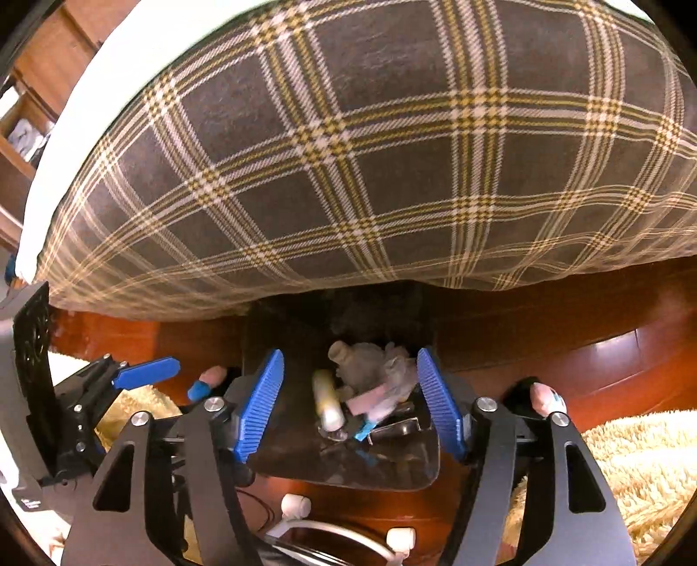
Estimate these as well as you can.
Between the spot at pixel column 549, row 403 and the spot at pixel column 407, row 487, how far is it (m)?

0.25 m

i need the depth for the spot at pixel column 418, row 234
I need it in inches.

4 in

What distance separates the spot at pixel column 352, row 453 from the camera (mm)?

362 mm

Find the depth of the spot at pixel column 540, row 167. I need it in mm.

57 mm

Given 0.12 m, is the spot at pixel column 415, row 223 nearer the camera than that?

Yes

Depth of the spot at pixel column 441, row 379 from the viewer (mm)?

94 mm

